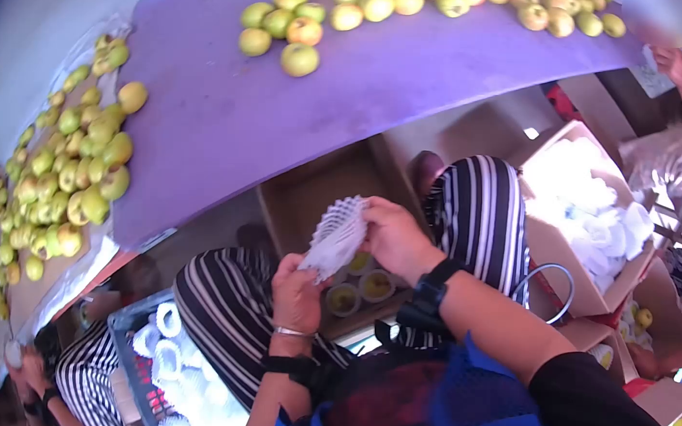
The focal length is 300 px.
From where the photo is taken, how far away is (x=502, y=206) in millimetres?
328

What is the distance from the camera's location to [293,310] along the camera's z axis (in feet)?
1.13

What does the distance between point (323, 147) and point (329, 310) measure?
444 millimetres

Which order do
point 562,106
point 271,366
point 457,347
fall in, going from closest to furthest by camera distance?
point 457,347 → point 271,366 → point 562,106

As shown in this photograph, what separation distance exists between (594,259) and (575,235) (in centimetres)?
7.8

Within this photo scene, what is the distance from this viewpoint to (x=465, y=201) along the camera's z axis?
1.156ft

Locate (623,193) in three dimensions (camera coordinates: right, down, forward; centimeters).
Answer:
(69.6, -7.3, 49.1)

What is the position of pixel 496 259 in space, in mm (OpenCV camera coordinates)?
(188, 55, 324)

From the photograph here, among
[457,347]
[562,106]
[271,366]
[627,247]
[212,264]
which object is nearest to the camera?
[457,347]

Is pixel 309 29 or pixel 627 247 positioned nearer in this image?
pixel 309 29

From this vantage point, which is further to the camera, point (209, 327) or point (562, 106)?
point (562, 106)

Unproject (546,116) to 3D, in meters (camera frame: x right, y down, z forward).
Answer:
(0.700, -0.361, 0.825)

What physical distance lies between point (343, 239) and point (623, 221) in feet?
2.27

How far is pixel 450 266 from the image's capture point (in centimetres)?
32.6

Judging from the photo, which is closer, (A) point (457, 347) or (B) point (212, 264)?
(A) point (457, 347)

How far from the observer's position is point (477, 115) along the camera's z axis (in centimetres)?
86.8

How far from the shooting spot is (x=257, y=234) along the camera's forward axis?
75.3 cm

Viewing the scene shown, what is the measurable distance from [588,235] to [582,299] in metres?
0.16

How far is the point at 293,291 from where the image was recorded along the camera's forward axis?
0.35 meters

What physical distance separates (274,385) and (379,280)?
44.2 cm

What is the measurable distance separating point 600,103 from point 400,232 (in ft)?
2.67

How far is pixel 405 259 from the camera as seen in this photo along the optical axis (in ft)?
1.12

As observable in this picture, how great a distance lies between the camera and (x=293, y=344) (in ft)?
1.10
